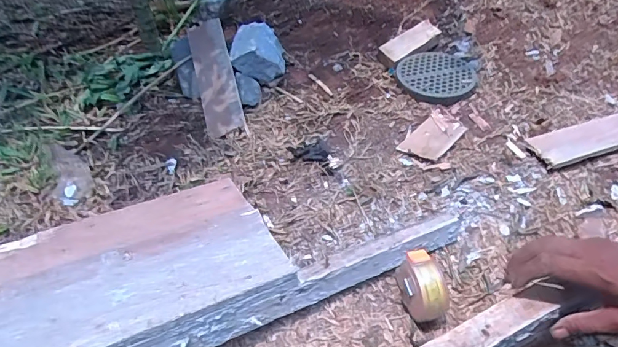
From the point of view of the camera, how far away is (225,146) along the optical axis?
0.803 metres

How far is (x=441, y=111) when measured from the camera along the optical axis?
2.728 ft

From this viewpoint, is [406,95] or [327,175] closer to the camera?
[327,175]

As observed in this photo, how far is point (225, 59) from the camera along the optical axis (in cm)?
89.2

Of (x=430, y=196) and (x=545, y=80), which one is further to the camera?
(x=545, y=80)

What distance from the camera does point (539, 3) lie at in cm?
110.6

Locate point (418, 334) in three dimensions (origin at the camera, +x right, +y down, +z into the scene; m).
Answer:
(0.137, 0.201, 0.538)

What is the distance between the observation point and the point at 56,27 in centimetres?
113.5

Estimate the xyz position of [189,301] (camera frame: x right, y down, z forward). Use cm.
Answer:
(-13.0, 13.9, 47.4)

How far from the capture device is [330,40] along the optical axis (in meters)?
1.039

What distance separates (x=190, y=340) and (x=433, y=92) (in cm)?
65.6

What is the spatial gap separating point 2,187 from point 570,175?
971mm

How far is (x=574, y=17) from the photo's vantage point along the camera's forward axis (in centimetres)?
106.4

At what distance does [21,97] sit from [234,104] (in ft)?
1.527

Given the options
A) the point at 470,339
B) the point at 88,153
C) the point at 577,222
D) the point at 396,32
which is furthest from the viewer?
the point at 396,32

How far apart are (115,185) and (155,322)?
38.3cm

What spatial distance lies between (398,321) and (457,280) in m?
0.107

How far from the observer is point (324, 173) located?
28.37 inches

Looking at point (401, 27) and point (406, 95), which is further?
point (401, 27)

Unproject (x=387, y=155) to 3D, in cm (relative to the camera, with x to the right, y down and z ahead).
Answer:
(13.9, -3.3, 75.5)

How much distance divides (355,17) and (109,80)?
595 millimetres

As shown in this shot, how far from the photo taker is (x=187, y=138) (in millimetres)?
837

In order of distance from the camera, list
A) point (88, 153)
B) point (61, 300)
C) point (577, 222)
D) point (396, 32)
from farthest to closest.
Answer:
1. point (396, 32)
2. point (88, 153)
3. point (577, 222)
4. point (61, 300)
